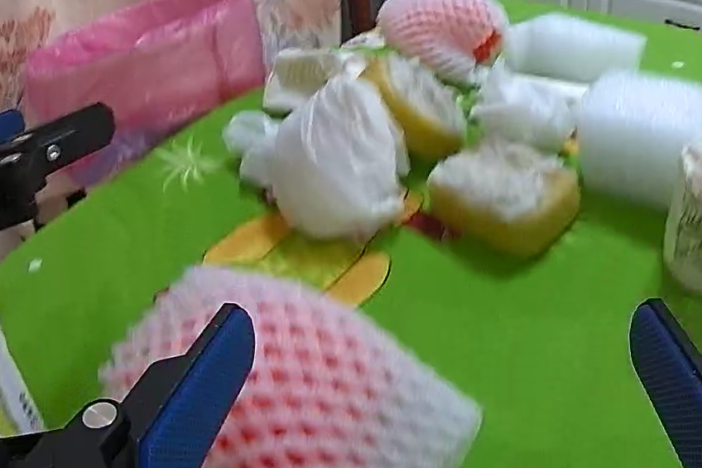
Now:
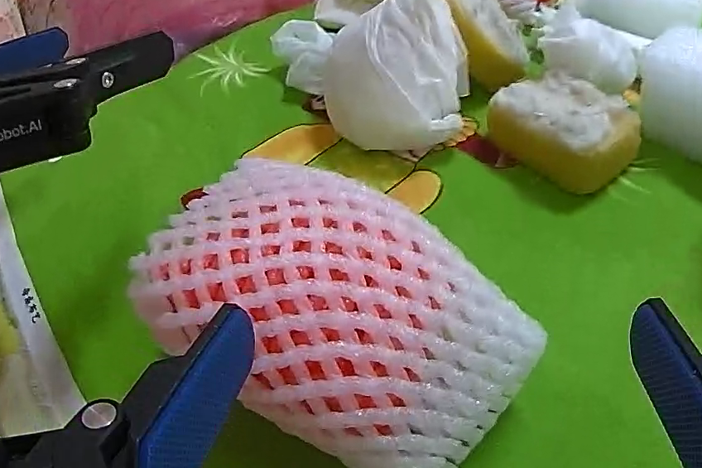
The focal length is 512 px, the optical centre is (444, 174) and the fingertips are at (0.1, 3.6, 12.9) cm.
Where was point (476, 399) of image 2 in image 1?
out of view
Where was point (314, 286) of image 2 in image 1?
[259, 387]
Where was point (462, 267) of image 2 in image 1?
[395, 355]
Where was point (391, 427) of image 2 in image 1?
out of view
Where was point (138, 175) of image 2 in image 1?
[112, 280]
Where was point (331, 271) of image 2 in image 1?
[272, 373]
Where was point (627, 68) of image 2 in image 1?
[562, 122]
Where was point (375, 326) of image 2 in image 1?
[317, 419]
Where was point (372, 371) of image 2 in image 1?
[319, 458]
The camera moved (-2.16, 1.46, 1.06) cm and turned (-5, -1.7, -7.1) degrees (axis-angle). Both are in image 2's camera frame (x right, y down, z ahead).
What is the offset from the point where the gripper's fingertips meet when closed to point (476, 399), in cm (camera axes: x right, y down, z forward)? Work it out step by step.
In image 1: out of view, so can't triangulate
Estimated depth ≈ 12.8 cm
Right of the camera ≈ 0.9 cm
Down from the camera ≈ 6.1 cm
Offset = (right, down, depth) - fingertips = (0.9, 6.1, 12.8) - (0.1, 3.6, 12.9) = (0.8, 2.5, -0.1) cm
Between the fingers? no
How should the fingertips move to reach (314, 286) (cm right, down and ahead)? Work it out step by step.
In image 1: (259, 387)
Lens distortion: too large to triangulate
Estimated depth ≈ 12.4 cm
Right of the camera ≈ -3.3 cm
Down from the camera ≈ 2.8 cm
Offset = (right, down, depth) - fingertips = (-3.3, 2.8, 12.4) - (0.1, 3.6, 12.9) = (-3.4, -0.8, -0.5) cm
Between the fingers? maybe
